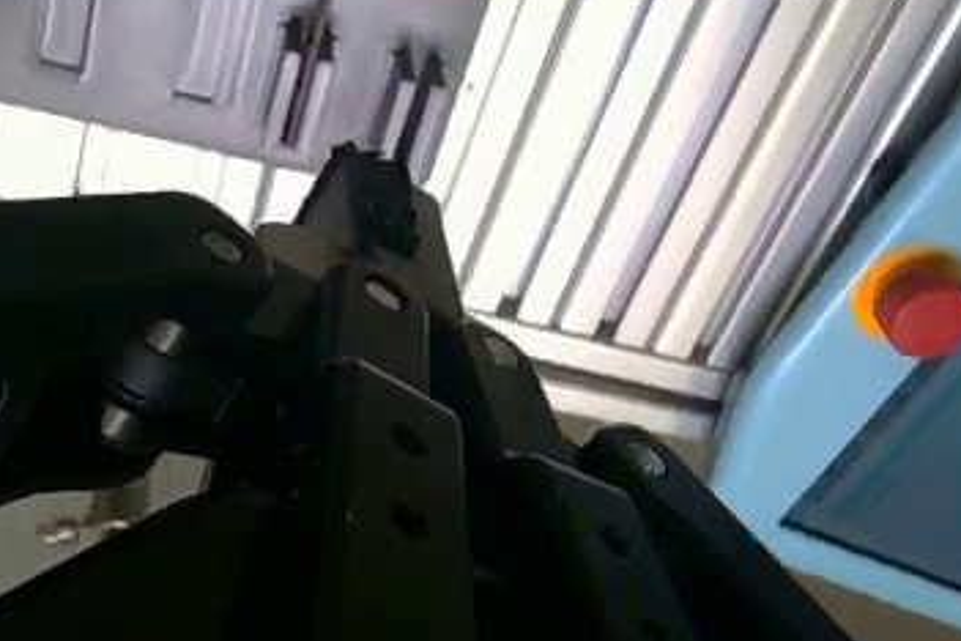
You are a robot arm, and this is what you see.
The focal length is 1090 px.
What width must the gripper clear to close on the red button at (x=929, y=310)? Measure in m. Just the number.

0.028

